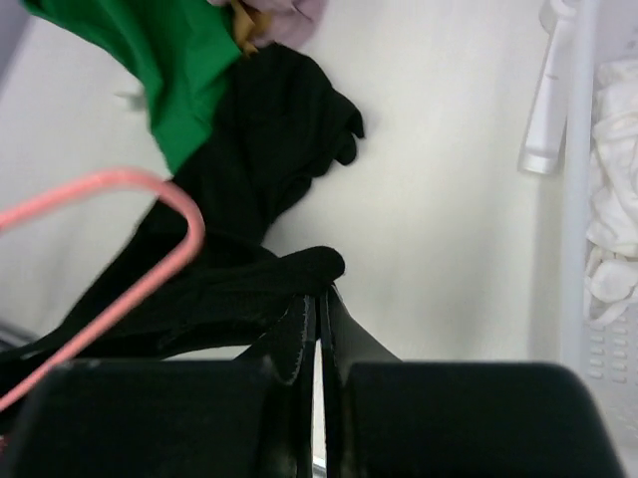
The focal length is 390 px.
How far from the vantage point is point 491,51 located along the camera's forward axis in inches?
16.11

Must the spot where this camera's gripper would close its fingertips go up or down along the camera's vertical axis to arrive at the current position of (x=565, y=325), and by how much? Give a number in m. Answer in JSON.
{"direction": "down", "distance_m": 0.032}

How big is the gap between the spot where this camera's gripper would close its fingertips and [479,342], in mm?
252

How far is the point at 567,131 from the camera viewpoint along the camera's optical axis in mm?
273

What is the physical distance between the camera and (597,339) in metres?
0.316

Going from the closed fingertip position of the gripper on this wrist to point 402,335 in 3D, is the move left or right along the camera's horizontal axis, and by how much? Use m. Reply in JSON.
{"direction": "right", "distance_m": 0.076}

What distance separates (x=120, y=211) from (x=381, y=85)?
35.7 cm

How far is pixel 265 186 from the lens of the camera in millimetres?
419

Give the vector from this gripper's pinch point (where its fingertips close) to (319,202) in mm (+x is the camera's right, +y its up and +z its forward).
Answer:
(-2, 63, 272)

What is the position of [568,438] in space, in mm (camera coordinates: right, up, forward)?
(19, -15, 30)

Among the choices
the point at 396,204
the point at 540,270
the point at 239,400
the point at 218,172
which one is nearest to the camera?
the point at 239,400

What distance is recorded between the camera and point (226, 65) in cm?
42.6

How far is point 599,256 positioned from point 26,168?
71.8 cm

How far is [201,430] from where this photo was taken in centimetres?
3.1

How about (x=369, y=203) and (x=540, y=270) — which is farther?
(x=369, y=203)

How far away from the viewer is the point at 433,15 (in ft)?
1.439

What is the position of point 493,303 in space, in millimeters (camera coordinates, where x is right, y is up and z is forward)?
(154, -54, 351)

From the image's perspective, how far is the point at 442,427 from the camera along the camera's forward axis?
0.101ft

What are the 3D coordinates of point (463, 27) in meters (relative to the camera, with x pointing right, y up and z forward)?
(0.154, 0.238, 0.425)

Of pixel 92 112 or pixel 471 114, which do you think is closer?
pixel 471 114

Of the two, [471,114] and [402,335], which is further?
[471,114]

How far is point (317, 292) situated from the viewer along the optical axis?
13.5 centimetres

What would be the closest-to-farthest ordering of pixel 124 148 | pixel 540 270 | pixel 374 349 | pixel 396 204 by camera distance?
pixel 374 349, pixel 540 270, pixel 396 204, pixel 124 148

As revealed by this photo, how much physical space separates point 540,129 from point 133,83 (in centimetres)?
49.6

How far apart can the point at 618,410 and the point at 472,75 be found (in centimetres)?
33.6

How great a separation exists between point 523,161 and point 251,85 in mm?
299

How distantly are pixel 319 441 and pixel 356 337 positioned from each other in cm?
3.3
